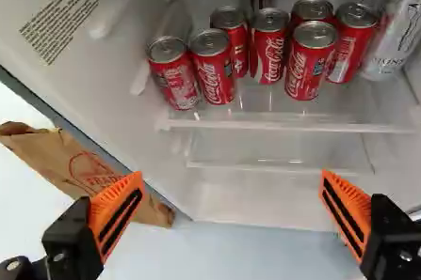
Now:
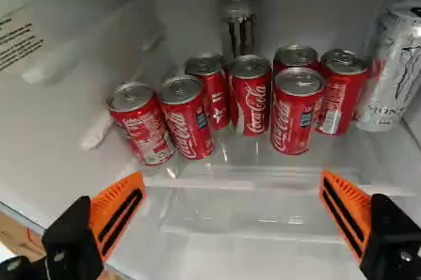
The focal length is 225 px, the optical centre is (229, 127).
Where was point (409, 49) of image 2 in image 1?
[415, 5]
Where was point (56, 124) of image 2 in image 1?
[114, 74]
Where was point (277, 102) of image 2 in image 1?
[294, 54]
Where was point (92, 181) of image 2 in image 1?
[136, 124]
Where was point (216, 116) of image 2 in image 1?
[237, 66]
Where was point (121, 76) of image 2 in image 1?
[152, 28]
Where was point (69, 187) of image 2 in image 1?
[126, 125]
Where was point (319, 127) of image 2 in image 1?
[328, 76]
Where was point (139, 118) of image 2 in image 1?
[176, 69]
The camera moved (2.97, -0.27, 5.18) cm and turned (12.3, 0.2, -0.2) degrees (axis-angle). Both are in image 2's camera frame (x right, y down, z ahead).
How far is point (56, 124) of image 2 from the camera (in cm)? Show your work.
Same point in image 1: (114, 74)
Lens distortion: small
Corrected for the turn = (114, 74) rotated by (-12.3, -0.2, 0.2) degrees = (116, 123)
Shift in x = 116 − 56 = 60 px
Pixels from centre = 116 − 229 = -113 px
Depth = (focal length × move right − pixels from centre × move ahead) ÷ shift = (225 × 2.97 − (-113) × 5.18) ÷ 60 = (668.25 − (-585.34)) ÷ 60 = 1253.59 ÷ 60 = 20.9 cm
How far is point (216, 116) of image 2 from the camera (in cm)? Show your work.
Same point in image 1: (237, 66)
Lens distortion: small
Corrected for the turn = (237, 66) rotated by (-12.3, -0.2, 0.2) degrees = (236, 116)
Shift in x = 236 − 216 = 20 px
Pixels from centre = 236 − 229 = 7 px
Depth = (focal length × move right − pixels from centre × move ahead) ÷ shift = (225 × 2.97 − 7 × 5.18) ÷ 20 = (668.25 − 36.26) ÷ 20 = 631.99 ÷ 20 = 31.6 cm
